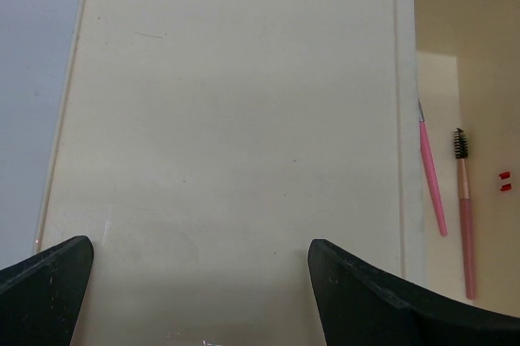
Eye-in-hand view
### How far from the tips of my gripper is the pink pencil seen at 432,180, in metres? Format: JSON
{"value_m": 0.186}

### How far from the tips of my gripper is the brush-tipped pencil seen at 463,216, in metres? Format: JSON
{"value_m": 0.201}

